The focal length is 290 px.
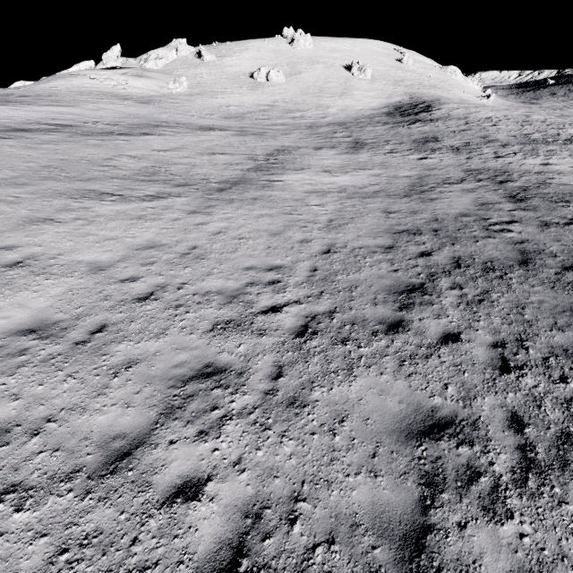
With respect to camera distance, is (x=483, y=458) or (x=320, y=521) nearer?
(x=320, y=521)

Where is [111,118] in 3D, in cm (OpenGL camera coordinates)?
(-1816, 1741, -2972)

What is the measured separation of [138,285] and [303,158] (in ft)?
58.4

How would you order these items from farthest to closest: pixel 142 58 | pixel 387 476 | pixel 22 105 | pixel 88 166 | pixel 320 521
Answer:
pixel 142 58
pixel 22 105
pixel 88 166
pixel 387 476
pixel 320 521

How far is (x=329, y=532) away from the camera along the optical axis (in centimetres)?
358

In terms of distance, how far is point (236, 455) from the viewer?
435 cm

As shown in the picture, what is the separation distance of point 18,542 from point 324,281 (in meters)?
7.29

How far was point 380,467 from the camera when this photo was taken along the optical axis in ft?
13.8

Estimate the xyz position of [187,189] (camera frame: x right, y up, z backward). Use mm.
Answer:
(-4948, 4858, -14328)

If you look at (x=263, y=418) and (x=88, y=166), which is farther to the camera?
(x=88, y=166)

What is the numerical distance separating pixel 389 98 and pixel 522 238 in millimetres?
66453

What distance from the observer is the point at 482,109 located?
147 ft

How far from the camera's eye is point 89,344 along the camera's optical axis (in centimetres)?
600

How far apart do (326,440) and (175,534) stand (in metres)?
2.32

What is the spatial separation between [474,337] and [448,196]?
10969mm

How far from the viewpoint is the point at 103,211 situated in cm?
1126

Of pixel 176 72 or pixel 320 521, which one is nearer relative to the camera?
pixel 320 521

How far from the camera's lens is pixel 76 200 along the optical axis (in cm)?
1184

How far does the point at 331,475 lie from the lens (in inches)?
162

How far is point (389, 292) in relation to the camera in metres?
7.88

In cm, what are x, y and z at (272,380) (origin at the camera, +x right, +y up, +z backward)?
(-27, -181, -548)

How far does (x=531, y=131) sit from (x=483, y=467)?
130 feet

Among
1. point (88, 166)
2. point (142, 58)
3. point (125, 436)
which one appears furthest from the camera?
point (142, 58)
